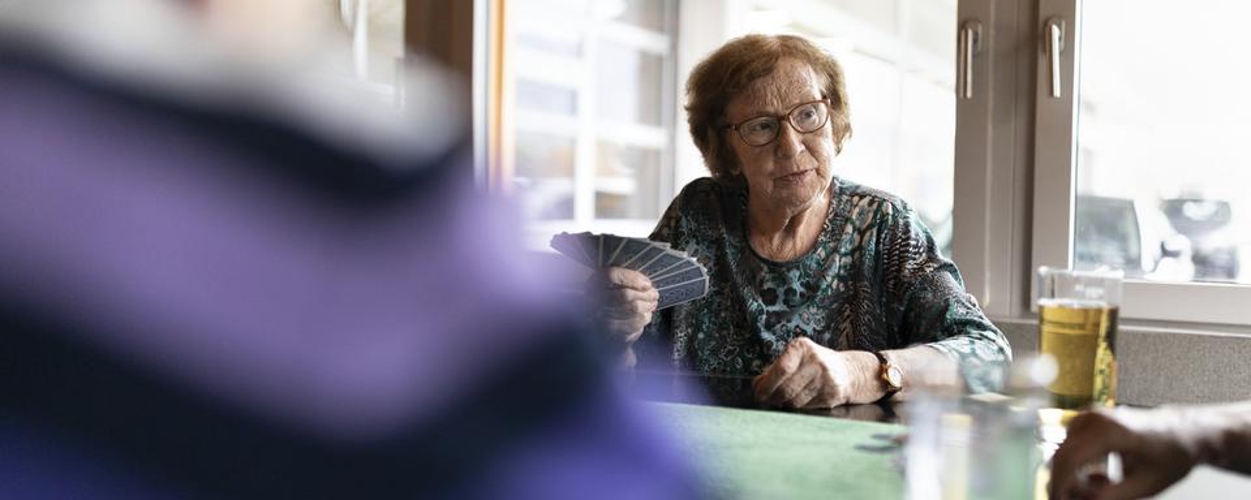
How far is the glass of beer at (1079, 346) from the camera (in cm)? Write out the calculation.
Endpoints: (1080, 270), (1072, 410)
Actual size ≈ 14.5 cm
Size in pixels = √((1080 − 1072)² + (410 − 270)²) = 140 px
Focal length ≈ 1120 px
Distance from the camera = focal length × actual size / size in pixels = 1120 × 14.5 / 140 = 116.0 cm
